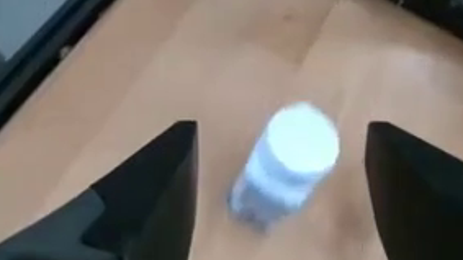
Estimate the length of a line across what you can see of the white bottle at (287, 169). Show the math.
Physical size ≈ 3.7 cm
Edges: (254, 149), (315, 186)
Size in pixels = √((315 − 254)² + (186 − 149)²) = 71 px
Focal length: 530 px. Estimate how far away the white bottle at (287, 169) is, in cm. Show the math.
Depth = focal length × physical size / size in pixels = 530 × 3.7 / 71 = 27.6 cm
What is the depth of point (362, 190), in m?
0.356
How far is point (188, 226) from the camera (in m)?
0.098
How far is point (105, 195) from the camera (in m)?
0.073
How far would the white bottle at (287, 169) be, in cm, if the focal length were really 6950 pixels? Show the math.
Depth = focal length × physical size / size in pixels = 6950 × 3.7 / 71 = 362.2 cm
